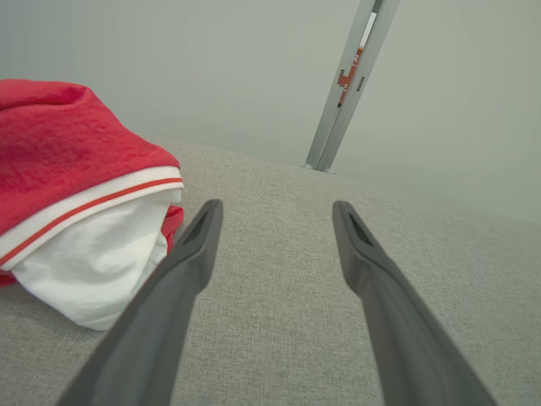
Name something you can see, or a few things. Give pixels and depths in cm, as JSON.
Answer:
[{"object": "garment", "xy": [49, 187], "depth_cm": 16.1}]

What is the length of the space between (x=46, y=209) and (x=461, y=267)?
0.41 metres

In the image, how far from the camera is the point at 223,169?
0.39 metres

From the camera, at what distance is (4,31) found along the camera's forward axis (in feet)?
1.97

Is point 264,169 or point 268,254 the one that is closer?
point 268,254

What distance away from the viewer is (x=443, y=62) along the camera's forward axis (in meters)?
0.64

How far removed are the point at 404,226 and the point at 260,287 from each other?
0.24 metres

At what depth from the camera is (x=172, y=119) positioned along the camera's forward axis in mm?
722

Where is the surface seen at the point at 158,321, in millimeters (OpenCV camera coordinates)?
(-25, 27, 63)

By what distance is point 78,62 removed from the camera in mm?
642

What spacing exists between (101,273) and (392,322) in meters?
0.17

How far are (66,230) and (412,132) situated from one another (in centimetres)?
79.1

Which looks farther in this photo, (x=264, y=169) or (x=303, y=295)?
(x=264, y=169)

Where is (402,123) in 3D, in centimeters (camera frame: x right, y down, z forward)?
(35.0, -21.0, 72.3)

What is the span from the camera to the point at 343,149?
2.530 ft

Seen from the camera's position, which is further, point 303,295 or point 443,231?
point 443,231

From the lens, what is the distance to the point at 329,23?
59.6cm

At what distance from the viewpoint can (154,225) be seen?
20.7cm
